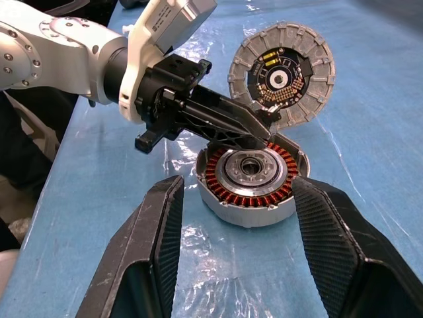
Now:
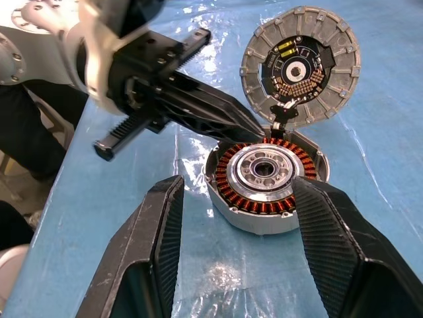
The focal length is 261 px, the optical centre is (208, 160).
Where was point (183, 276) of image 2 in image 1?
hidden
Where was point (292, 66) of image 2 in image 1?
[275, 74]
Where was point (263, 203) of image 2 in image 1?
[250, 198]
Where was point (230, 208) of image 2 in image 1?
[221, 202]
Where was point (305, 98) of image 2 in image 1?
[286, 103]
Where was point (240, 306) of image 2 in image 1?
[231, 294]
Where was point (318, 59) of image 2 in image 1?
[299, 68]
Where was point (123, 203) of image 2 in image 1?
[115, 203]
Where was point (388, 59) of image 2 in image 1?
[360, 69]
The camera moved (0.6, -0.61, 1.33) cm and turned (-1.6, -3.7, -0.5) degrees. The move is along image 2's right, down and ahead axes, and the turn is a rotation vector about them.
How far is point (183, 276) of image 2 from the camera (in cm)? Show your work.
Match in image 1: hidden, so can't triangulate
Depth ≈ 18.2 cm
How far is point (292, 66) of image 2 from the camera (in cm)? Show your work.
Match in image 1: (275, 74)
Lens distortion: small
Corrected for the turn = (275, 74) rotated by (1.6, 3.7, 0.5) degrees = (295, 65)
Parallax in x = 295 − 292 = 3 px, too small to triangulate
Depth ≈ 21.0 cm
